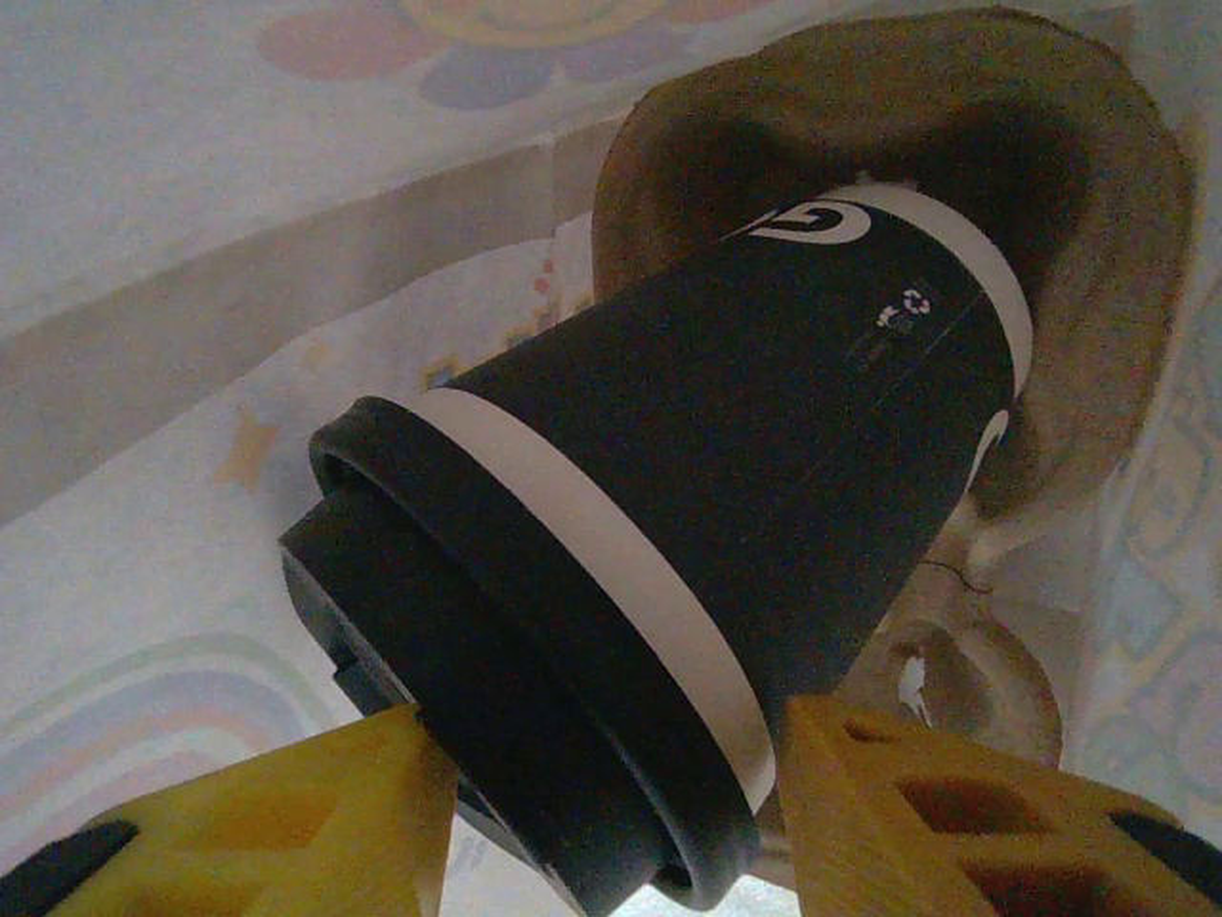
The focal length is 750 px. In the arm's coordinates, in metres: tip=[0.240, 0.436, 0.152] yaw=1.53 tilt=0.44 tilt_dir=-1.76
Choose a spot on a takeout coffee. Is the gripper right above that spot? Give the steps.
Takeout coffee: pixel (764, 440)
Spot straight below the gripper: (614, 744)
Gap right in the image ≈ 0.009 m
Gap up in the image ≈ 0.031 m
Image right, in the arm's axes = (cos(yaw), sin(yaw)) = (cos(1.53), sin(1.53)) = (0.041, 0.999)
Image up, in the arm's axes = (-sin(yaw), cos(yaw)) = (-0.999, 0.041)
Move = gap right × image right + gap up × image up = 0.009 × (0.041, 0.999) + 0.031 × (-0.999, 0.041) = (-0.031, 0.010) m
Target = tip + move = (0.240, 0.436) + (-0.031, 0.010) = (0.209, 0.446) m
Length of the move = √((-0.031)² + 0.010²) = 0.033 m
Lined up (within 0.02 m)? 0.033 ≥ 0.02, so no
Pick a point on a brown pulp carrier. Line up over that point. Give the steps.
Brown pulp carrier: pixel (1079, 211)
Spot straight below the gripper: (614, 744)
Gap right in the image ≈ 0.049 m
Gap up in the image ≈ 0.056 m
Image right, in the arm's axes = (cos(yaw), sin(yaw)) = (cos(1.53), sin(1.53)) = (0.041, 0.999)
Image up, in the arm's axes = (-sin(yaw), cos(yaw)) = (-0.999, 0.041)
Move = gap right × image right + gap up × image up = 0.049 × (0.041, 0.999) + 0.056 × (-0.999, 0.041) = (-0.054, 0.051) m
Target = tip + move = (0.240, 0.436) + (-0.054, 0.051) = (0.186, 0.487) m
Length of the move = √((-0.054)² + 0.051²) = 0.074 m
Lined up already (within 0.02 m)? 0.074 ≥ 0.02, so no
